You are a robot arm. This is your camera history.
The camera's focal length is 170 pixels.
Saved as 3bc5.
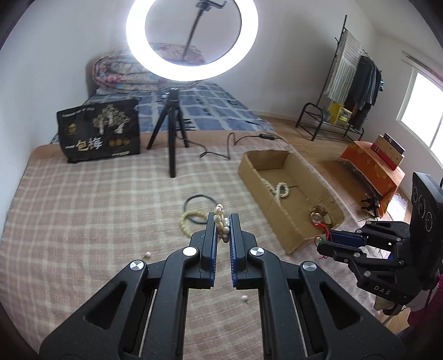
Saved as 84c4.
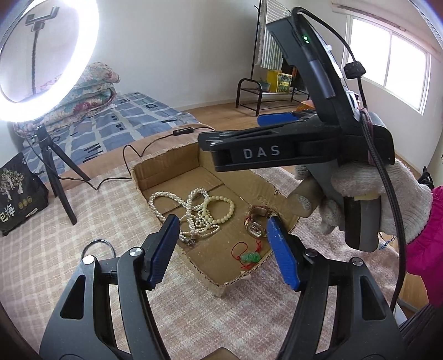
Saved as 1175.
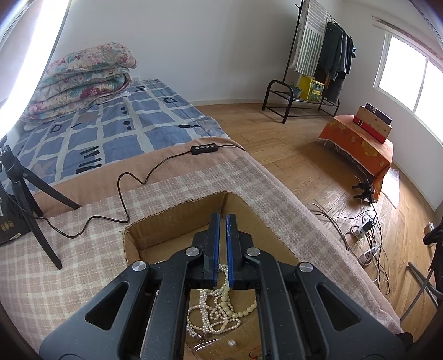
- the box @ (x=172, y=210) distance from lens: 8.6 in
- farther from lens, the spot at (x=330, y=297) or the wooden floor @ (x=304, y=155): the wooden floor @ (x=304, y=155)
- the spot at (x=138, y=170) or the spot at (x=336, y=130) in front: the spot at (x=138, y=170)
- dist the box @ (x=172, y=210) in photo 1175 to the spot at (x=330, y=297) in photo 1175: 8.1 in
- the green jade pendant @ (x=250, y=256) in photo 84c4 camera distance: 8.9 in
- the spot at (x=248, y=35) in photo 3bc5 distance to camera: 10.4 in
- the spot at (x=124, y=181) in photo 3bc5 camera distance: 13.5 in
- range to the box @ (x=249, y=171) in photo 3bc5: 15.4 in
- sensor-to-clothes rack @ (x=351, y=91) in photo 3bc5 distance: 62.0 in
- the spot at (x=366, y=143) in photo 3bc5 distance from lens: 55.8 in
